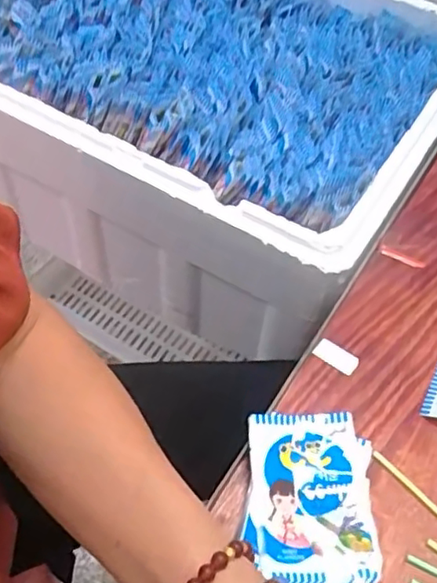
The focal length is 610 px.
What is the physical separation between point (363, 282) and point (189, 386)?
21.3 centimetres

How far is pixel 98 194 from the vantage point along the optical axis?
60.6 cm

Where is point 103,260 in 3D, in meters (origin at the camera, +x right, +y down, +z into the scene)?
(-0.131, -0.034, 0.698)

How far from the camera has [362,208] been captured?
0.542 m

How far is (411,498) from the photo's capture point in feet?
1.309

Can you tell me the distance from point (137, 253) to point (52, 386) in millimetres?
340

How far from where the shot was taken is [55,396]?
1.033 feet

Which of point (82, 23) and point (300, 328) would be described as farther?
point (82, 23)

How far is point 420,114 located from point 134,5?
370mm

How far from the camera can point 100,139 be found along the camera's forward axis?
22.53 inches

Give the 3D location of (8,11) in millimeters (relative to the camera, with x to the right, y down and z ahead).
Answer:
(-238, -316, 706)

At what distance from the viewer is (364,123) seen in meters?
0.652

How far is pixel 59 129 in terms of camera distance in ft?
1.904

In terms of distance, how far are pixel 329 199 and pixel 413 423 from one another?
0.723 feet

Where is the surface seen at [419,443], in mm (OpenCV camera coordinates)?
(140, 107, 425)

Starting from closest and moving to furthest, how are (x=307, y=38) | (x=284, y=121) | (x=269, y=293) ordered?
(x=269, y=293) → (x=284, y=121) → (x=307, y=38)

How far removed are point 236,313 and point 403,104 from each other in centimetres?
28.1

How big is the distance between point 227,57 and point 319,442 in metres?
0.479

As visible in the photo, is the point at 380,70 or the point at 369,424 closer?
the point at 369,424

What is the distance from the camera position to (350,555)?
359 mm

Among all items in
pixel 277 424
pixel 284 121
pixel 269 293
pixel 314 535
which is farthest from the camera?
pixel 284 121

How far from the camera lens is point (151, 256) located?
0.636 metres

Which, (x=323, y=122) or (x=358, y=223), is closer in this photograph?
(x=358, y=223)
